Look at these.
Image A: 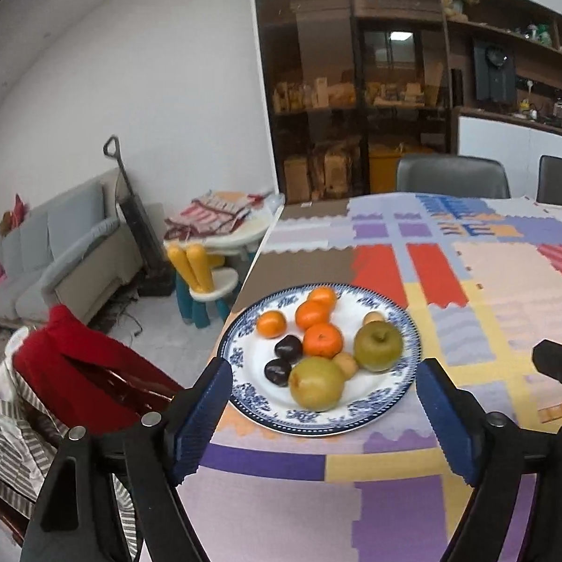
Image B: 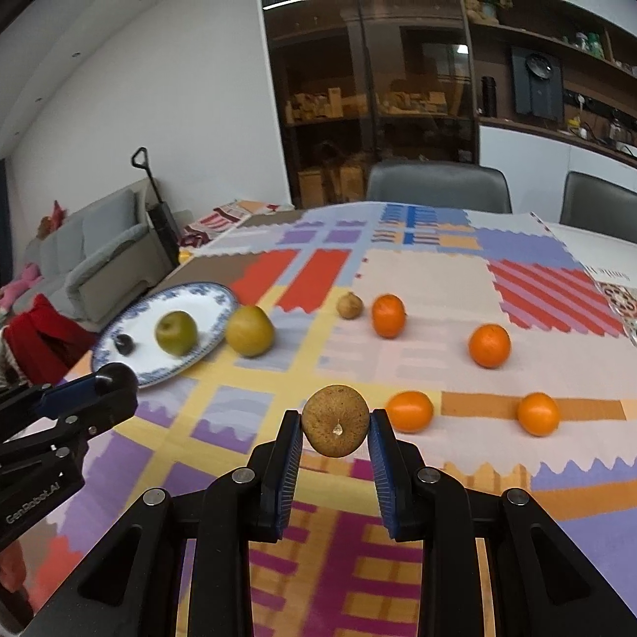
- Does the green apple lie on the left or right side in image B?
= left
